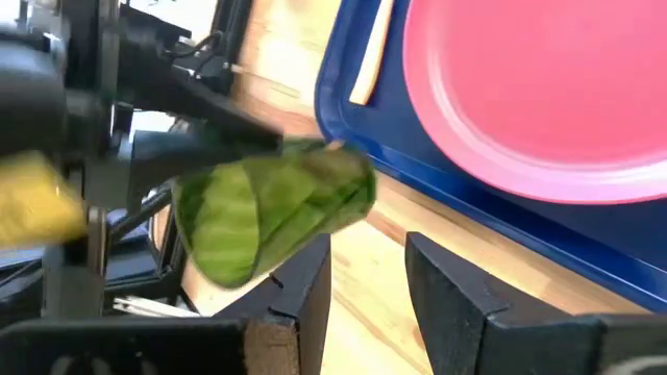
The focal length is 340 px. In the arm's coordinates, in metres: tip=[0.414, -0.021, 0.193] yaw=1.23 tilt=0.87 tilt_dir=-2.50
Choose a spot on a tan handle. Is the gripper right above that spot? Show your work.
Tan handle: at (369, 71)
Spot straight below the gripper: (535, 228)
Error right in the image ≈ -0.142 m
Error up in the image ≈ 0.155 m
Image right, in the arm's axes = (cos(yaw), sin(yaw)) = (cos(1.23), sin(1.23)) = (0.334, 0.942)
Image up, in the arm's axes = (-sin(yaw), cos(yaw)) = (-0.942, 0.334)
Move = error right × image right + error up × image up = -0.142 × (0.334, 0.942) + 0.155 × (-0.942, 0.334) = (-0.193, -0.082) m
Goal = tip + move = (0.414, -0.021) + (-0.193, -0.082) = (0.221, -0.103) m
Distance to move = √((-0.193)² + (-0.082)²) = 0.210 m
Lined up (within 0.02 m)? 0.210 ≥ 0.02, so no
